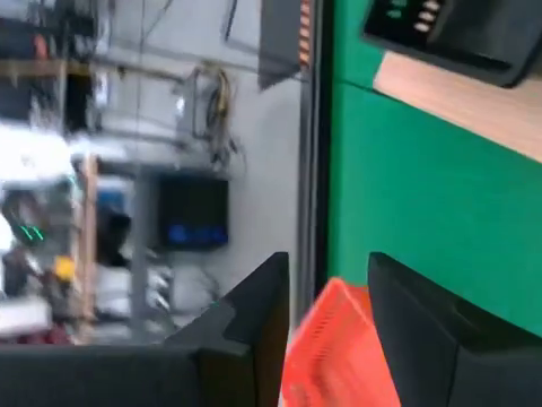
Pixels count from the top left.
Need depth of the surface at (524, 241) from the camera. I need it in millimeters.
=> about 238 mm
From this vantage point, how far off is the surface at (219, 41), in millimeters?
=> about 2924 mm
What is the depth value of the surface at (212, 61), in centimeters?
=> about 307.2 cm
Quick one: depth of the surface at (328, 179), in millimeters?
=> about 416 mm
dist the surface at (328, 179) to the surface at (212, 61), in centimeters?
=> about 294.4 cm
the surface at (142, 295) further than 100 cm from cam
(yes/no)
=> yes
